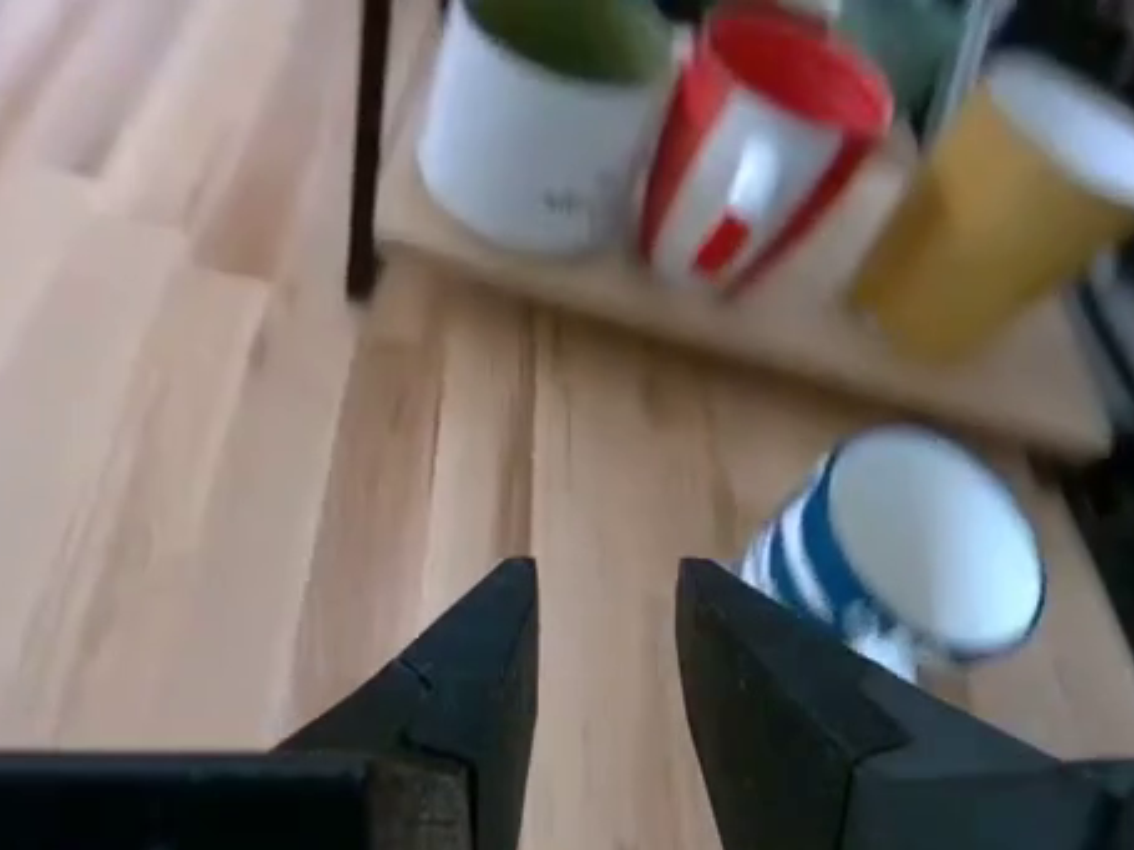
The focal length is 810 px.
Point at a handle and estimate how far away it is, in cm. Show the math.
Pixel: (756, 175)
Endpoints: (715, 278), (773, 143)
Apparent size = √((773 - 715)² + (278 - 143)²) = 147 px
Real size ≈ 5.5 cm
Distance = focal length × real size / apparent size = 810 × 5.5 / 147 = 30.3 cm
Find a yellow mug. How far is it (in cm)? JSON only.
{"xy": [1045, 175], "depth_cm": 32.1}
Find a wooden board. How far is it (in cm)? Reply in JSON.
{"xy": [1023, 395], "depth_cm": 43.1}
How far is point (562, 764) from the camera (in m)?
0.300
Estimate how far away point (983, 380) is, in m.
0.429
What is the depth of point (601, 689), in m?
0.321
